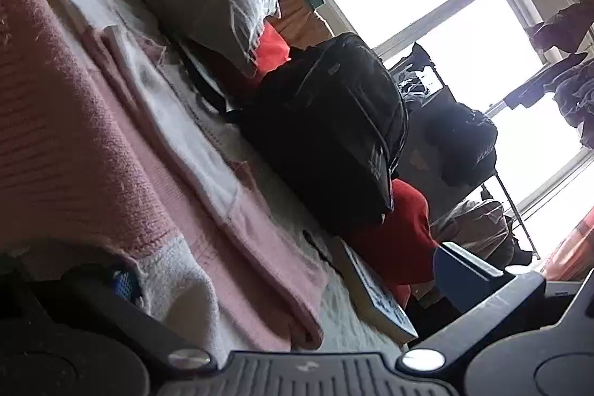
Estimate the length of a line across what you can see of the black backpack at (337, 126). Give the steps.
Physical size ≈ 29.9 cm
Endpoints: (283, 65), (391, 187)
Apparent size = sqrt((391 - 283)^2 + (187 - 65)^2) = 163 px
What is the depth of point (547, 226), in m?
2.553
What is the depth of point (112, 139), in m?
0.092
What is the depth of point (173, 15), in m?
0.670
